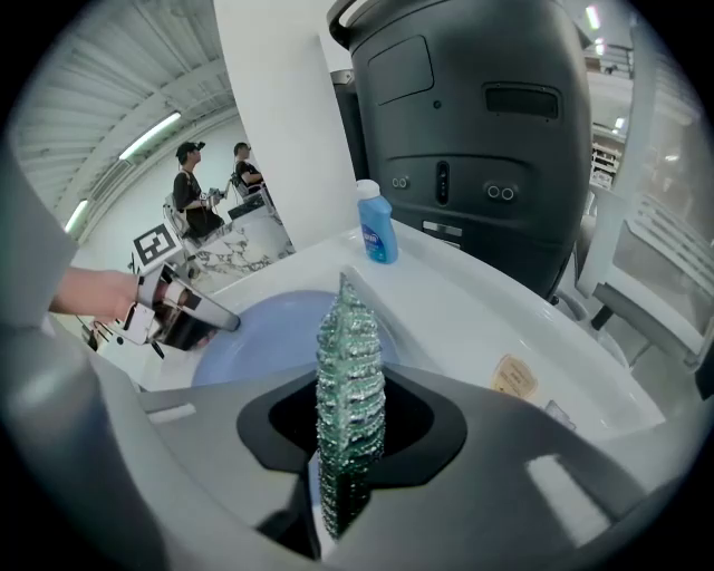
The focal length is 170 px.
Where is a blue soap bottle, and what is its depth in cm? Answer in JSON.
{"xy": [375, 211], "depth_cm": 19.7}
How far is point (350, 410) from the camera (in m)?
0.061
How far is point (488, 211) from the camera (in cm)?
26.2
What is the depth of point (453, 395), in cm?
6.2
